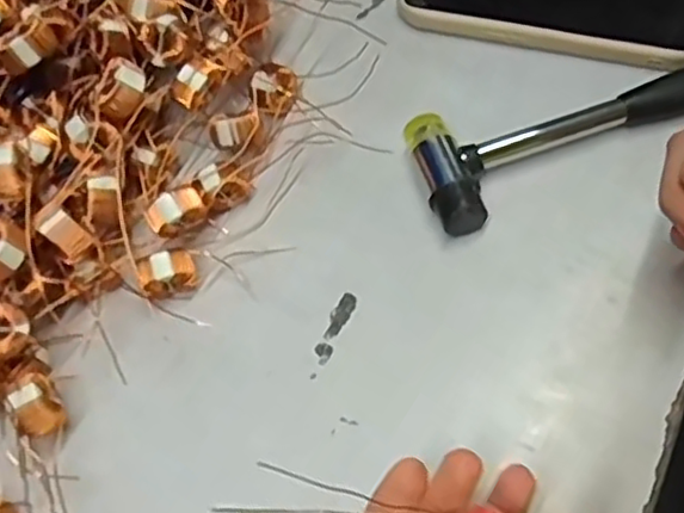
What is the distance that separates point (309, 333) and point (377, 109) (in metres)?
0.127

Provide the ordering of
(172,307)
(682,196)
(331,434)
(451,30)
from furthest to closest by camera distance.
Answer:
1. (451,30)
2. (172,307)
3. (331,434)
4. (682,196)

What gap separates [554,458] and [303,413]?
106 millimetres

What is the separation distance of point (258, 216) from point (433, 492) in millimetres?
169

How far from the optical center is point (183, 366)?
0.347 m

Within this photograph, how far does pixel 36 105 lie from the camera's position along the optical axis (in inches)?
15.11

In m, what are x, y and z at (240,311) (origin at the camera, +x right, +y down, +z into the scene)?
(-0.045, 0.025, 0.354)

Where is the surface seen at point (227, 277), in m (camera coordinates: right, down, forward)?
(-0.052, 0.009, 0.361)

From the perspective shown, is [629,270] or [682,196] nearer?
[682,196]

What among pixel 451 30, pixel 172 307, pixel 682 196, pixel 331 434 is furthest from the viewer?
pixel 451 30

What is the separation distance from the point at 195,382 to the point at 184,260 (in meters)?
0.056

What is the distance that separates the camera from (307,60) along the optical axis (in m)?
0.411

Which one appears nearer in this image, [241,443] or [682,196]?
[682,196]

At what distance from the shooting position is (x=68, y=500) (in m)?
0.326

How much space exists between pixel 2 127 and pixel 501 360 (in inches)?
9.87

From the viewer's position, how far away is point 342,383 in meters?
0.330

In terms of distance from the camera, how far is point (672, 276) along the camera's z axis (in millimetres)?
318

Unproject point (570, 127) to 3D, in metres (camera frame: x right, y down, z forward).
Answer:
(0.111, -0.063, 0.350)

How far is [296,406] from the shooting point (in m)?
0.329

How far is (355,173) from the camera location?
1.232ft

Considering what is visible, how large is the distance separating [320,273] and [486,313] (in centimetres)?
8.1

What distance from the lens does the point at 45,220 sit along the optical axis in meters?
0.342

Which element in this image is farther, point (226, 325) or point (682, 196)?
point (226, 325)
